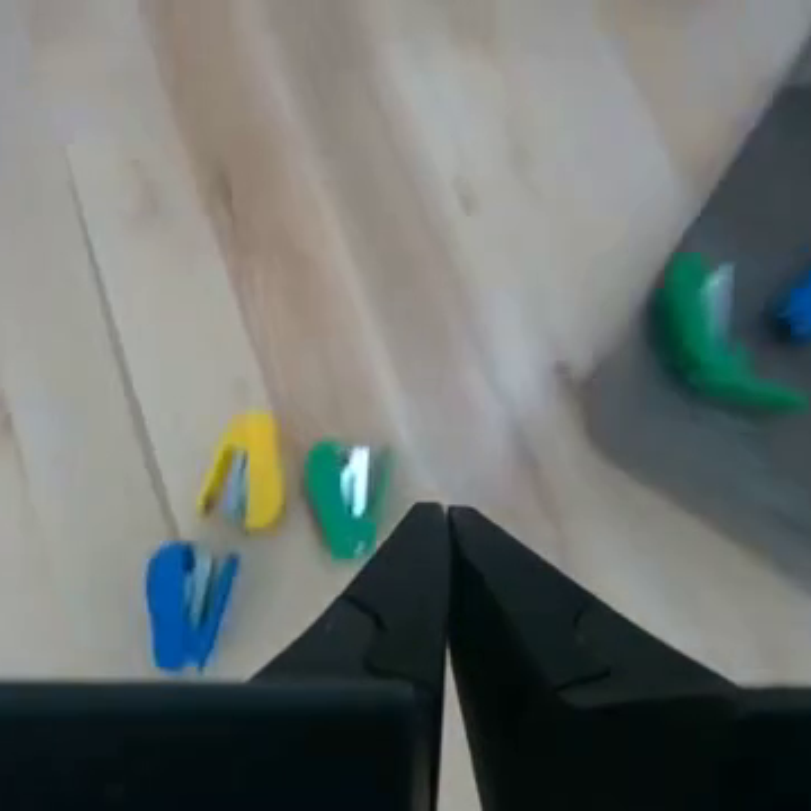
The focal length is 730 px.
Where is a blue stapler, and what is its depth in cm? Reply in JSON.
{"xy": [188, 573], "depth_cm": 23.3}
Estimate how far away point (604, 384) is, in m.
0.264
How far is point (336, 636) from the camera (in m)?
0.066
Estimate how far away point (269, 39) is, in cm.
29.2
